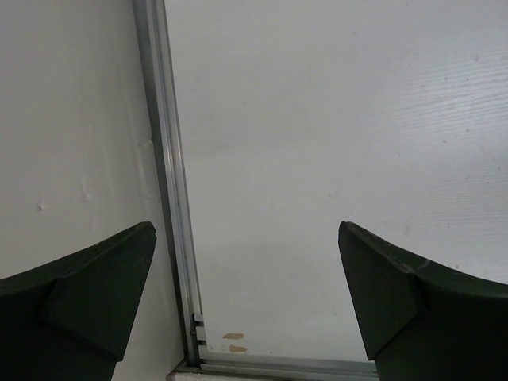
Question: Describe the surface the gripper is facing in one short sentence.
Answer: It is a plain, pale flat panel with metal edging.

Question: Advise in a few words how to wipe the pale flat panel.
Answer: Gently, with a soft cloth.

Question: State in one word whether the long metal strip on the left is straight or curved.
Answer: Straight

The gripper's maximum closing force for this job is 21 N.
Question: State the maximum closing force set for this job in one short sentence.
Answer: The maximum closing force is 21 N.

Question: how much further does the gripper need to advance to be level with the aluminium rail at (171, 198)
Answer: Approx. 22.0 cm.

